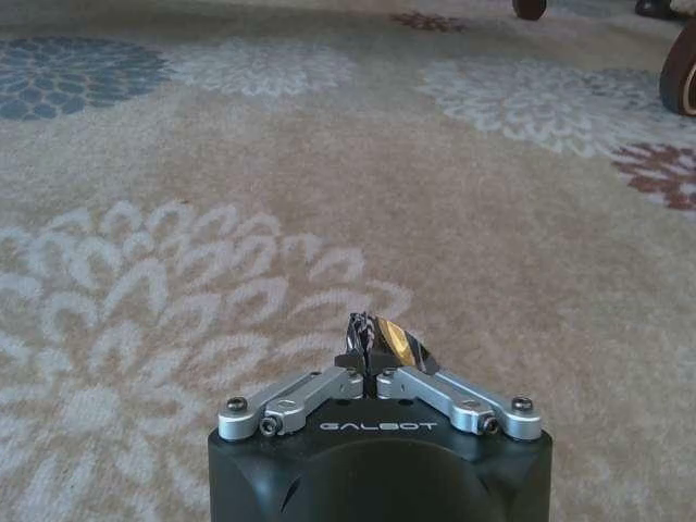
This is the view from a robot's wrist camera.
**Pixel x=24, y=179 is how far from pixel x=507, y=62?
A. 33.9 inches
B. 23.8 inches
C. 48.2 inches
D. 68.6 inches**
A

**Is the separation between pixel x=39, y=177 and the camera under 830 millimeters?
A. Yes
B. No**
A

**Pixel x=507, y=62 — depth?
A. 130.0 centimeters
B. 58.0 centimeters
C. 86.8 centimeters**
C

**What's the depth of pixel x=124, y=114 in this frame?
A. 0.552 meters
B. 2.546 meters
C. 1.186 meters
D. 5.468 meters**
A

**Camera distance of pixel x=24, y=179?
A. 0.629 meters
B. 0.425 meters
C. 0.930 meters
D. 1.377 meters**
B

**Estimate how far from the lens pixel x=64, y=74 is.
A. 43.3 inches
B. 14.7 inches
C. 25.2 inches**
C

